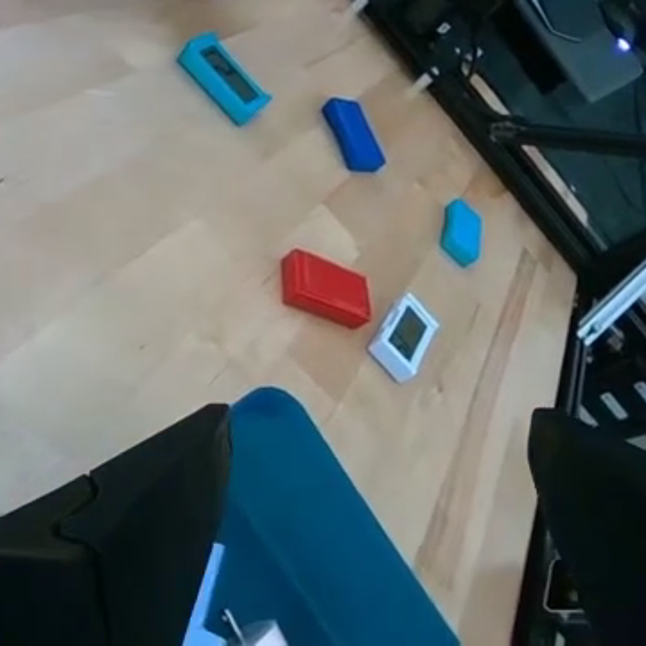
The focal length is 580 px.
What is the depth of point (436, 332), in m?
0.463
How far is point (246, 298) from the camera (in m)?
0.347
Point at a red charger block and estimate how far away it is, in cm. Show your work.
Location: (325, 288)
Endpoints: (316, 315), (335, 264)
Size in the image = sqrt((335 - 316)**2 + (315 - 264)**2) = 54 px
True size ~ 3.6 cm
Distance = focal length * true size / size in the image = 580 * 3.6 / 54 = 38.7 cm
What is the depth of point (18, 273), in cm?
26.4
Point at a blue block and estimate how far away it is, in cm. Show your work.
Location: (345, 115)
Endpoints: (337, 98), (369, 170)
Size in the image = sqrt((369 - 337)**2 + (170 - 98)**2) = 79 px
True size ~ 6.7 cm
Distance = focal length * true size / size in the image = 580 * 6.7 / 79 = 49.2 cm
